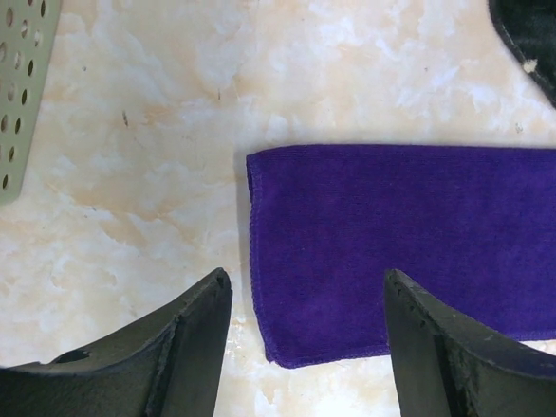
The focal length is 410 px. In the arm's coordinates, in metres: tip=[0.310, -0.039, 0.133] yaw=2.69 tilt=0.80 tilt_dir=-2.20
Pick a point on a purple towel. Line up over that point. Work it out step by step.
Purple towel: at (546, 237)
Going straight down, the gripper lands at: (274, 242)
Offset right in the image: about 0.203 m
Offset up in the image: about 0.001 m
Image right, in the arm's axes = (cos(yaw), sin(yaw)) = (cos(2.69), sin(2.69)) = (-0.900, 0.436)
Image up, in the arm's axes = (-sin(yaw), cos(yaw)) = (-0.436, -0.900)
Move = offset right * image right + offset up * image up = 0.203 * (-0.900, 0.436) + 0.001 * (-0.436, -0.900) = (-0.183, 0.088) m
New position = tip + move = (0.310, -0.039) + (-0.183, 0.088) = (0.127, 0.049) m
Distance to move = sqrt((-0.183)^2 + 0.088^2) = 0.203 m
Already lined up (within 0.02 m)? 0.203 >= 0.02, so no
